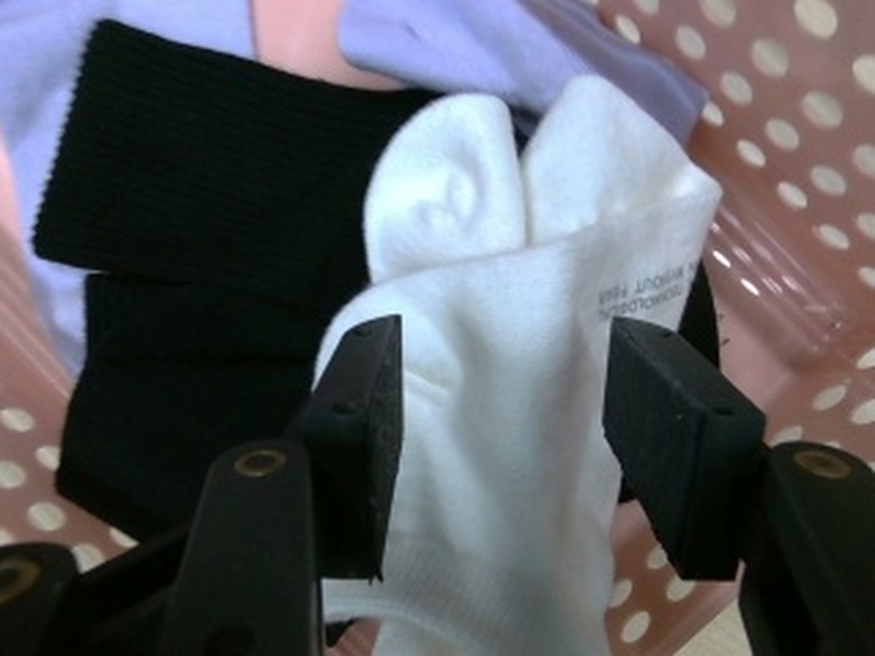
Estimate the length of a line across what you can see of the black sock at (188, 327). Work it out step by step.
True span ≈ 13.6 cm
Edge pixels: (131, 533), (262, 67)
Span in the image = √((262 - 131)² + (533 - 67)²) = 484 px
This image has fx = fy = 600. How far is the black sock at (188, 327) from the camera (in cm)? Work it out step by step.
Depth = focal length × true span / span in the image = 600 × 13.6 / 484 = 16.9 cm
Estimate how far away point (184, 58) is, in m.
0.17
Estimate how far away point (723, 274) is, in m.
0.17
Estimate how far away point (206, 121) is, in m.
0.17
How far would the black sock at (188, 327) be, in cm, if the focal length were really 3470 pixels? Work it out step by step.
Depth = focal length × true span / span in the image = 3470 × 13.6 / 484 = 97.5 cm
